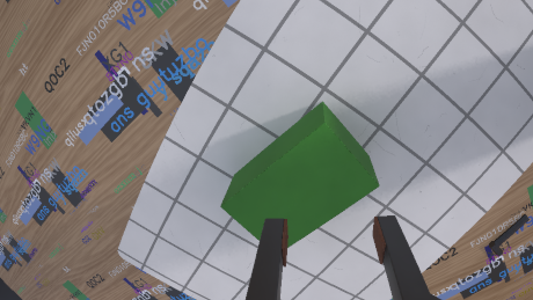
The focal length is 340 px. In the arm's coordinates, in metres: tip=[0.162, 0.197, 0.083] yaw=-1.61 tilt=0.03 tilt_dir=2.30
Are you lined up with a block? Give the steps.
Block: at (301, 177)
Where the gripper would land: (326, 166)
Offset right in the picture ≈ -0.016 m
Offset up in the picture ≈ -0.008 m
Picture right, in the arm's axes = (cos(yaw), sin(yaw)) = (cos(-1.61), sin(-1.61)) = (-0.039, -0.999)
Picture up, in the arm's axes = (-sin(yaw), cos(yaw)) = (0.999, -0.039)
Move = offset right · picture right + offset up · picture up = -0.016 · (-0.039, -0.999) + (-0.008) · (0.999, -0.039) = (-0.007, 0.016) m
Goal = tip + move = (0.162, 0.197) + (-0.007, 0.016) = (0.155, 0.213) m
Distance to move = √((-0.007)² + 0.016²) = 0.017 m
Lined up (within 0.02 m)? 0.017 < 0.02, so yes
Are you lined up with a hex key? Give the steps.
Hex key: at (506, 235)
Where the gripper would land: (326, 166)
Offset right in the picture ≈ 0.185 m
Offset up in the picture ≈ -0.097 m
Picture right, in the arm's axes = (cos(yaw), sin(yaw)) = (cos(-1.61), sin(-1.61)) = (-0.039, -0.999)
Picture up, in the arm's axes = (-sin(yaw), cos(yaw)) = (0.999, -0.039)
Move = offset right · picture right + offset up · picture up = 0.185 · (-0.039, -0.999) + (-0.097) · (0.999, -0.039) = (-0.104, -0.181) m
Goal = tip + move = (0.162, 0.197) + (-0.104, -0.181) = (0.058, 0.016) m
Distance to move = √((-0.104)² + (-0.181)²) = 0.209 m
Lined up (within 0.02 m)? 0.209 ≥ 0.02, so no
